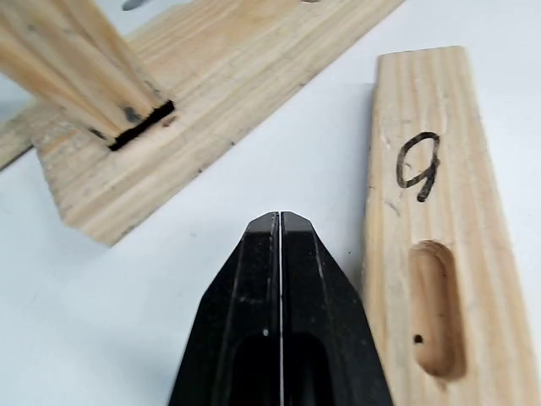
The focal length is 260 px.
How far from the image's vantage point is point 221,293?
6.1 centimetres

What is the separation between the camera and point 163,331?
0.335 feet

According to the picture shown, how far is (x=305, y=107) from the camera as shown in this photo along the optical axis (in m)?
0.156

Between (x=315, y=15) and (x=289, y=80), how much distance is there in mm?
51

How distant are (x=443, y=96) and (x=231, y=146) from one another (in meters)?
0.109

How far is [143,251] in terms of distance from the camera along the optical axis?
123 mm

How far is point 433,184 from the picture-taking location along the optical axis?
0.320 feet

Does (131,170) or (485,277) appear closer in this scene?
(485,277)

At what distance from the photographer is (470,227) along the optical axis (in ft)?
0.285

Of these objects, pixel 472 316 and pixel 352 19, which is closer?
pixel 472 316

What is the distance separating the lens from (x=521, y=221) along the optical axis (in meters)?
0.107

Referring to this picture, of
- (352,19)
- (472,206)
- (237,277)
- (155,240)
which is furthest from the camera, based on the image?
(352,19)

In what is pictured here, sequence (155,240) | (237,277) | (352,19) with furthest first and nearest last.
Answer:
(352,19), (155,240), (237,277)

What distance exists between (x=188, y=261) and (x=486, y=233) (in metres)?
0.114

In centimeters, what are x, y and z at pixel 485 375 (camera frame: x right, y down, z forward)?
(5.6, 4.3, 6.7)

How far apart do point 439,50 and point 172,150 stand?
14.8 centimetres

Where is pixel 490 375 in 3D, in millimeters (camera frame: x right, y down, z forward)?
(57, 43, 67)

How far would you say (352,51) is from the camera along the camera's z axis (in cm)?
17.6

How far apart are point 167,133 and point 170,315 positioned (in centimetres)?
9.1

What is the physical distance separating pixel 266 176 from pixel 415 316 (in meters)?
0.089

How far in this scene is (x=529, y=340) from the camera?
6.9cm

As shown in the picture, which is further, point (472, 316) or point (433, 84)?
point (433, 84)

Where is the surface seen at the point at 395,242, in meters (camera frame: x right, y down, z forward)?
(0.041, 0.010, 0.089)
